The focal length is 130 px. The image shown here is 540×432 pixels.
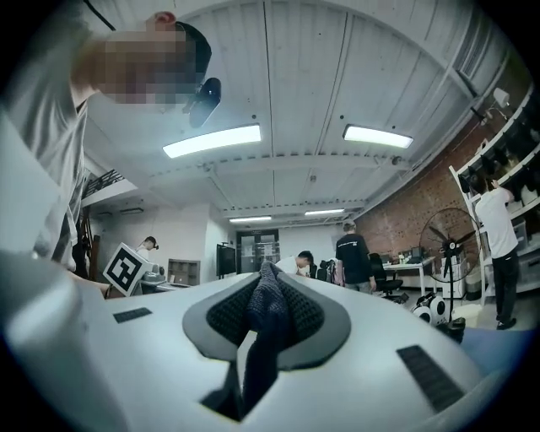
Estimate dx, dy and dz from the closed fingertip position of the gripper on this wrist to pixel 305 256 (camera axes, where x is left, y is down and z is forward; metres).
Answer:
(-0.539, 0.616, 1.685)

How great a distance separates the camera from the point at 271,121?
1460mm

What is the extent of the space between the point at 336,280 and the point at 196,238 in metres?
3.837

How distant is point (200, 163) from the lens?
79.76 inches

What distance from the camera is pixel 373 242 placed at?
348.4 centimetres

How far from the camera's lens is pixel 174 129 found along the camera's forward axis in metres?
1.335

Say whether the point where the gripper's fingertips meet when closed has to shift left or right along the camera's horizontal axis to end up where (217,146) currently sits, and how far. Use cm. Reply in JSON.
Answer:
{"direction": "left", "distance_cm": 59.1}

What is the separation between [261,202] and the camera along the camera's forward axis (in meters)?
3.639

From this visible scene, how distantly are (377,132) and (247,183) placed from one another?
244.8cm

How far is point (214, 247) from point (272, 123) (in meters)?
3.271

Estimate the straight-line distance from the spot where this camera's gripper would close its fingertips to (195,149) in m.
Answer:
1.660

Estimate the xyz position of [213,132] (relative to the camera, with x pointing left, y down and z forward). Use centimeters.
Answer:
(59.1, -81.1, 113.3)

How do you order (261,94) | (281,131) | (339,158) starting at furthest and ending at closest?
(339,158)
(281,131)
(261,94)

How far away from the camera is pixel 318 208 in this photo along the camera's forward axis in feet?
12.719

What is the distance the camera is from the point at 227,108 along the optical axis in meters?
1.238

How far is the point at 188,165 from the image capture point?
6.685 ft

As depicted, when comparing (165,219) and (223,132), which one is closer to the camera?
(223,132)

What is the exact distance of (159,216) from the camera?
3.153m

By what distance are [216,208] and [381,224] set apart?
5078 millimetres

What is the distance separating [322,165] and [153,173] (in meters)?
3.276

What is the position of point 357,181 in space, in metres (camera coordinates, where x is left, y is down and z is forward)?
(-2.253, -0.757, 2.868)

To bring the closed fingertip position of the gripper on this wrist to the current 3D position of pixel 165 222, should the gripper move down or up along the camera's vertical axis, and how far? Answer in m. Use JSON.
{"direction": "down", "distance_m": 0.274}

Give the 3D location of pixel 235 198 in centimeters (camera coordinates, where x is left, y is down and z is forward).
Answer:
(91.9, -33.4, 333.4)

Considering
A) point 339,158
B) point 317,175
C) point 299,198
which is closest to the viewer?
point 339,158

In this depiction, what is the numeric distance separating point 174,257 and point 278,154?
11.181 ft

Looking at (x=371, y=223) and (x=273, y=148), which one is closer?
(x=273, y=148)

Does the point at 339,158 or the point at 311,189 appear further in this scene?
the point at 311,189
